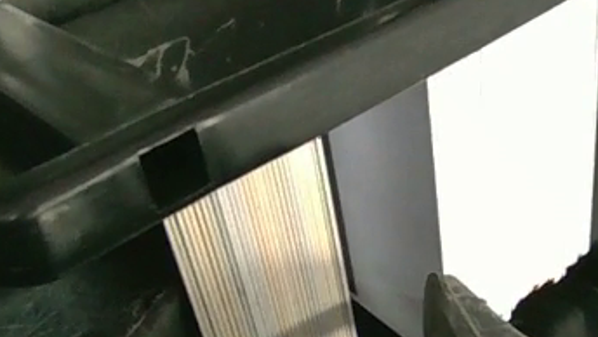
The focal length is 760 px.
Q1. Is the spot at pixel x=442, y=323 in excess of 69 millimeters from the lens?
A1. yes

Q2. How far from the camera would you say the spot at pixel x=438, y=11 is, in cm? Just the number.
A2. 10.1

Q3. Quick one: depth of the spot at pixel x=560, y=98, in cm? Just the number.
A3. 16.1

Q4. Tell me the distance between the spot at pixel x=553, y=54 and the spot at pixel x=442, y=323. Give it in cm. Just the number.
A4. 6.8

